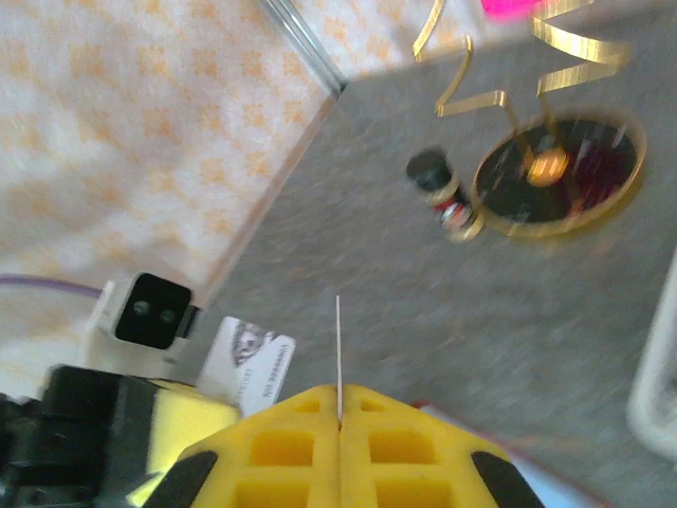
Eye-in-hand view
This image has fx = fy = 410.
### Check if point [4, 314] is closer to camera than point [623, 66]. Reply YES or NO.
NO.

### What's the camera's distance to the small bottle at [444, 194]? Tell me briefly.
402 mm, roughly.

### Check if the gold disc at [560, 175] is closer to camera than point [238, 464]. Reply YES or NO.
NO.

### Guess how far point [509, 440] is from the lens. Tell me briefly.
That's 315 mm.

### How much farther than point [158, 349] is point [611, 249] from the camera? Tell me briefly.
Roughly 102 mm.

